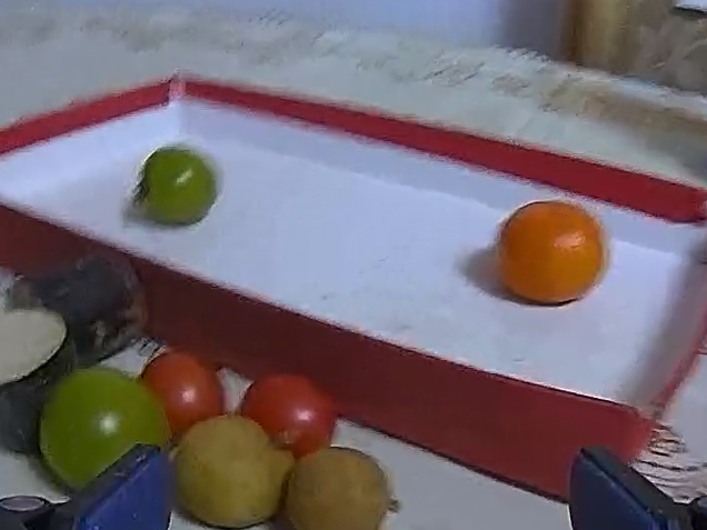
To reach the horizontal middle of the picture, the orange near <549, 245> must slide left.
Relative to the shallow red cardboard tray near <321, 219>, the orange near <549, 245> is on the right in the image.
